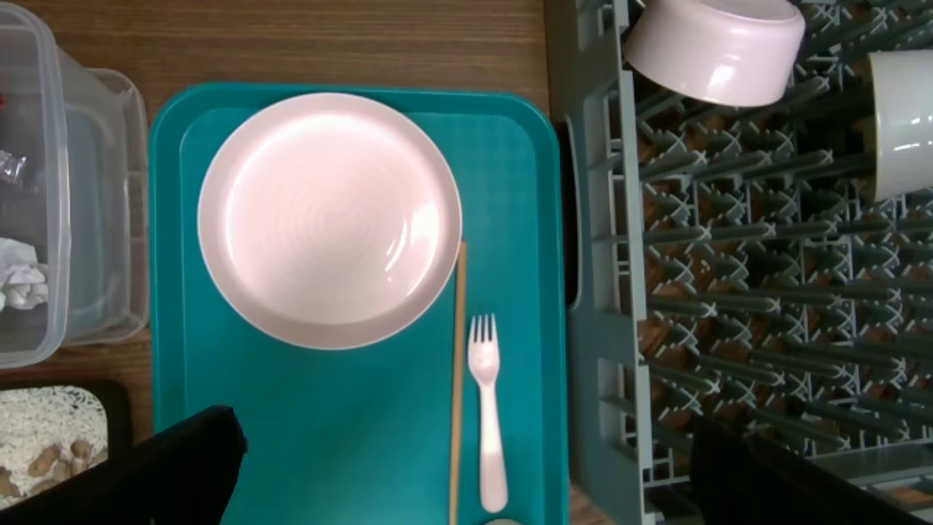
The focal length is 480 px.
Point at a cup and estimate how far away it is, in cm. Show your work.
Location: (901, 67)
Edge pixels: (900, 51), (906, 191)
Apparent span = √((906 - 900)² + (191 - 51)²) = 140 px
Actual span ≈ 10.2 cm
Distance = focal length × actual span / apparent span = 480 × 10.2 / 140 = 35.0 cm
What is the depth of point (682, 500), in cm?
37.0
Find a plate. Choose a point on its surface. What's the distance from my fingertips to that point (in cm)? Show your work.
Where the fingertips would meet: pixel (463, 431), depth ≈ 9.5 cm
Plate: pixel (331, 219), depth ≈ 36.0 cm
Forward = object depth - fingertip depth = 36.0 - 9.5 = 26.5 cm
Right of the fingertips ≈ -10.2 cm
Down from the fingertips ≈ -6.7 cm
Distance = √(forward² + right² + down²) = √(26.5² + (-10.2)² + (-6.7)²) = 29.2 cm
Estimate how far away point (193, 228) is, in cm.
34.4
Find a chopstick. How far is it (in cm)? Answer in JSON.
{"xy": [461, 257], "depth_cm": 37.5}
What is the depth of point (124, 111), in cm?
33.4
